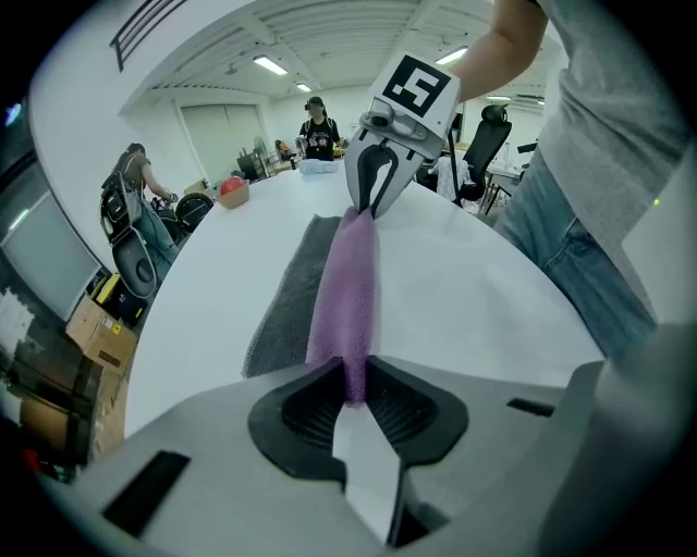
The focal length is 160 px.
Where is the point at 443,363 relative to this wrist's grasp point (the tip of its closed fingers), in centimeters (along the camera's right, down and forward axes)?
(6.9, 2.0, 0.7)

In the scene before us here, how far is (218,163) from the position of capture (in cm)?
266.0

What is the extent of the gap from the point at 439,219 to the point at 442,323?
0.19m

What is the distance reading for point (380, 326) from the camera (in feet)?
0.48

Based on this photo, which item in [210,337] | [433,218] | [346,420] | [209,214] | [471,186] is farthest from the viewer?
[471,186]

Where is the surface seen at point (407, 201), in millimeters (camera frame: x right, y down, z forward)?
(111, -144, 296)

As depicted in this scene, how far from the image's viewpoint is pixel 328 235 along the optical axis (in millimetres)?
232

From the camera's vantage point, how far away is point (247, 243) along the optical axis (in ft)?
0.85

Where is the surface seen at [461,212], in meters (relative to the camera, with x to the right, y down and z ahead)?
(0.203, -0.116, 0.259)

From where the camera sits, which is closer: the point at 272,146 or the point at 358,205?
the point at 358,205

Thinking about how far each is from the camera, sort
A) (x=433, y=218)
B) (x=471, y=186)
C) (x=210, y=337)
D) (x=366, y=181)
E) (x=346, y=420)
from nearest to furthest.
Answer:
(x=346, y=420)
(x=210, y=337)
(x=366, y=181)
(x=433, y=218)
(x=471, y=186)

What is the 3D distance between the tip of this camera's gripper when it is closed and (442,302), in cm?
9.9

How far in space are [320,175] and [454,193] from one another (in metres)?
0.98

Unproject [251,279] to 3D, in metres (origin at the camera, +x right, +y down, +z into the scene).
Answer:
(-0.133, 0.004, 0.200)

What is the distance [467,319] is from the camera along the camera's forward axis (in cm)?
13.8

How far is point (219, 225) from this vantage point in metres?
0.33

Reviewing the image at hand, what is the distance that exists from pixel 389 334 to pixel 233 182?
0.53 metres

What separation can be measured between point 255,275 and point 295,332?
0.362 ft

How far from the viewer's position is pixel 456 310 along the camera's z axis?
14.5 cm

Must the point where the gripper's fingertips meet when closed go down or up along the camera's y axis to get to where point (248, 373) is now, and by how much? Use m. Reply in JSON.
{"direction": "down", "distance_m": 0.038}

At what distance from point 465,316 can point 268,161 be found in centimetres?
650.1

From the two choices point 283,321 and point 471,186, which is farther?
point 471,186

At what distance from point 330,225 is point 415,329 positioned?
191mm

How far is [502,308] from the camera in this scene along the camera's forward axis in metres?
0.14

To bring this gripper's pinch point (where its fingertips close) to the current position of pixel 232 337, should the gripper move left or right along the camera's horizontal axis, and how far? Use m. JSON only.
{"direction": "left", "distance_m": 0.133}

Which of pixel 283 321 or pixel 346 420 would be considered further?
pixel 283 321

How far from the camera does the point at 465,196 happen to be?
116.0cm
